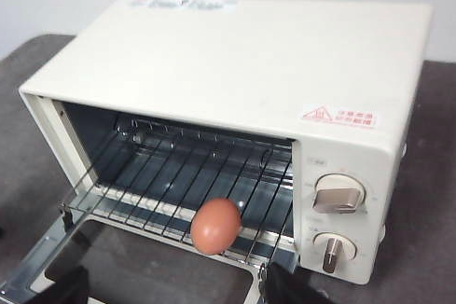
TCP lateral offset to the red sticker located at [337, 117]	Right 12 cm.
fingers to the red sticker located at [337, 117] forward along the approach axis	20 cm.
